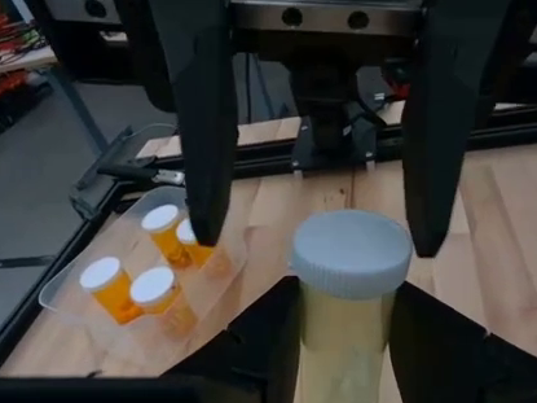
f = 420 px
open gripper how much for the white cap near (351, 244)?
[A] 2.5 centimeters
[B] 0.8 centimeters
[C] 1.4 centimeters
A
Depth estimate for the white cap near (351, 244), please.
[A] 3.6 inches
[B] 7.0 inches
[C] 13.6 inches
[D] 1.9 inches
A
